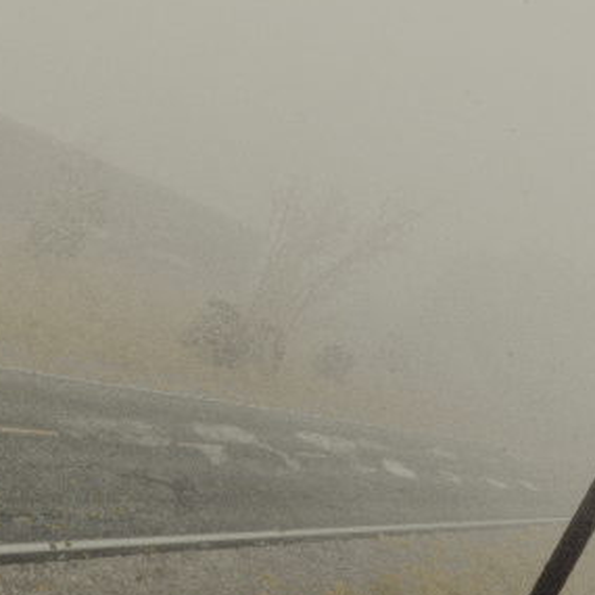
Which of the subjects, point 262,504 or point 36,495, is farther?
point 262,504

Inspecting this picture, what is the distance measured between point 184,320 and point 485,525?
17.4m

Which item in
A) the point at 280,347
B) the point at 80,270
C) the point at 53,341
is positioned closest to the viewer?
the point at 53,341

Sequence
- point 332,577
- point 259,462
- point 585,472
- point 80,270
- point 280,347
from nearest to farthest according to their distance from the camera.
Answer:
point 332,577, point 259,462, point 280,347, point 80,270, point 585,472

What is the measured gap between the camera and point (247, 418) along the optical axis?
76.3ft

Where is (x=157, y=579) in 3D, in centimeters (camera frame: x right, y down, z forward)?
(-248, 495, 1259)

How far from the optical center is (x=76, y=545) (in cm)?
1210

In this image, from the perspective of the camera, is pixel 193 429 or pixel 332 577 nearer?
pixel 332 577

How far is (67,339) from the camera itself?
22.2 m

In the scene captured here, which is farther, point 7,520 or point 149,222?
point 149,222

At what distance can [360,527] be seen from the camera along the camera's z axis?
18932 mm

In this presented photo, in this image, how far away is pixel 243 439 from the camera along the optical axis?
20879 millimetres

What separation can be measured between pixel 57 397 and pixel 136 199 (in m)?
26.3

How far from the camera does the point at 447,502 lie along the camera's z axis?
24.9m

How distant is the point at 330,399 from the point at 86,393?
15.9 meters

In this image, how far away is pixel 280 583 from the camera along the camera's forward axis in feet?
47.5

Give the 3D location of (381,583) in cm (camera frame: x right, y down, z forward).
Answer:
(199, 667, 1667)

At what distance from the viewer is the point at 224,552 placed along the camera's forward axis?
572 inches

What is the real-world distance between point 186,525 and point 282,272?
15.8 m
